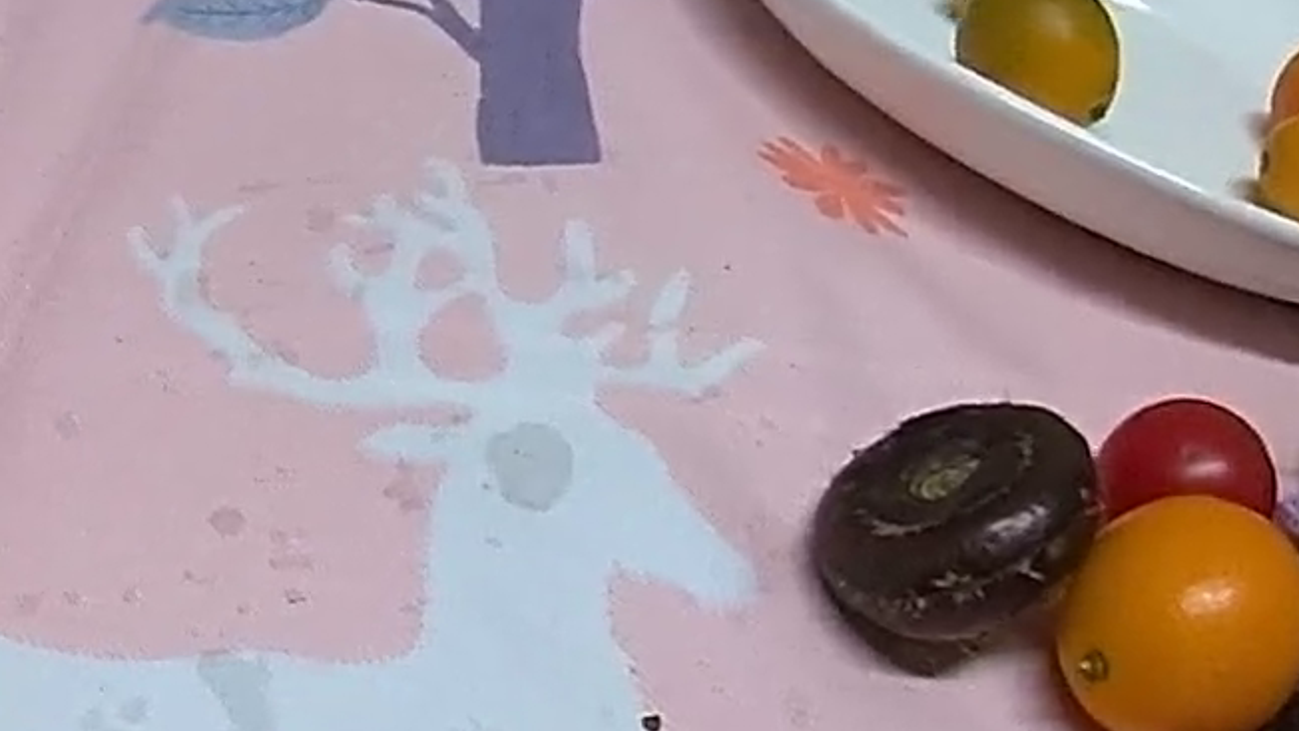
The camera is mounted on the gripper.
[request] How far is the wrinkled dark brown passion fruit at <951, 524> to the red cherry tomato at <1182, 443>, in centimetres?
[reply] 5.1 cm
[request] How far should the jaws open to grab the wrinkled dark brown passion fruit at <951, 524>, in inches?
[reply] 1.7 in
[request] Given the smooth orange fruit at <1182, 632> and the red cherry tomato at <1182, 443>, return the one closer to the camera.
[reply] The smooth orange fruit
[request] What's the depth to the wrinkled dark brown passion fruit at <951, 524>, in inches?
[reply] 6.3 in
